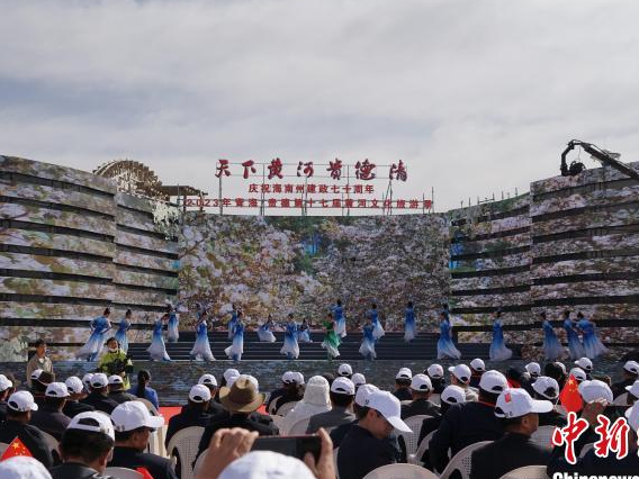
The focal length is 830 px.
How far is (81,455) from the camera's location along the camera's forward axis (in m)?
3.58

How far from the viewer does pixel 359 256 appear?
41870mm

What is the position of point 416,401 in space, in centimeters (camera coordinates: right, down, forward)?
(91, 152, 780)

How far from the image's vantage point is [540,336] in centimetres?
3378

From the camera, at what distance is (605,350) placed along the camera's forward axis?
90.3 ft

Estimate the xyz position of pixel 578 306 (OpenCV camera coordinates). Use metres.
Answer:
(9.67, 2.50, 31.26)

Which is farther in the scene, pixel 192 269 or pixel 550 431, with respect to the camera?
pixel 192 269

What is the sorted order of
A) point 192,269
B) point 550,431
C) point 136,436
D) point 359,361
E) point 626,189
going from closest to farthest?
point 136,436, point 550,431, point 359,361, point 626,189, point 192,269

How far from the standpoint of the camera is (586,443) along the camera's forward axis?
5.52 meters

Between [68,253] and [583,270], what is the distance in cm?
1916

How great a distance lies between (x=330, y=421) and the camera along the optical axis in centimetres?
680

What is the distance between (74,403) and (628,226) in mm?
25136

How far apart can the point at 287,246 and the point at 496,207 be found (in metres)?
10.5

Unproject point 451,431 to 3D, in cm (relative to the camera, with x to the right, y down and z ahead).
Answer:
(98, 142, 620)

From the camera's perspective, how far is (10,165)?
94.5 feet

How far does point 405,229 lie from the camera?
139 ft

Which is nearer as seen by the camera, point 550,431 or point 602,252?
point 550,431

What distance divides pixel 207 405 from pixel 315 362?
608 inches

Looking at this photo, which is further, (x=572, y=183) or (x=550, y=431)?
(x=572, y=183)

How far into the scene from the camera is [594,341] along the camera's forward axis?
88.4 ft

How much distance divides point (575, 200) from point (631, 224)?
2484 mm

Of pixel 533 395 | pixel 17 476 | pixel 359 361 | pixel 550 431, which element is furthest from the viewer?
pixel 359 361

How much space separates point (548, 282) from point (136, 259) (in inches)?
687
